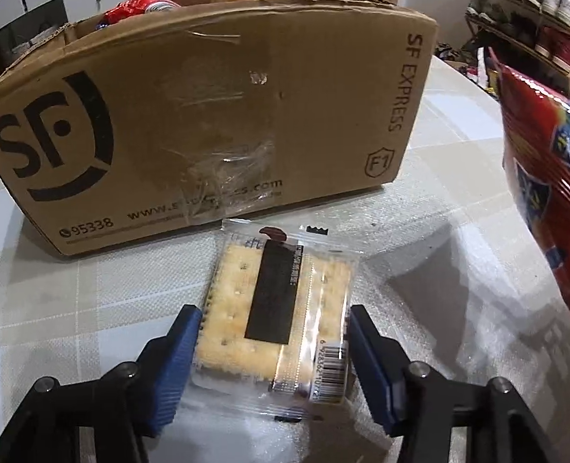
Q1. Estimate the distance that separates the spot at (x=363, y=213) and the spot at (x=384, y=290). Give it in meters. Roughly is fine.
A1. That's roughly 0.05 meters.

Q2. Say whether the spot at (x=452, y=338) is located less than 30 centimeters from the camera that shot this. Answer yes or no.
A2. yes

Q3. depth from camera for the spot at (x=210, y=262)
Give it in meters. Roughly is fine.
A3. It's 0.16 meters away.

